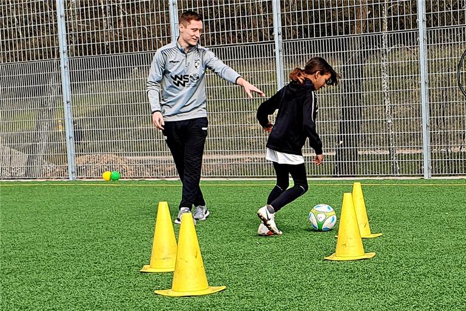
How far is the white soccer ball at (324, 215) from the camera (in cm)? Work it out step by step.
Edge pixels: (308, 217), (336, 217)
Actual size ≈ 25.6 cm
Apparent size = 336 - 308 = 28 px
Focal length ≈ 1220 px
Distance = focal length · actual size / apparent size = 1220 · 25.6 / 28 = 1115.4 cm
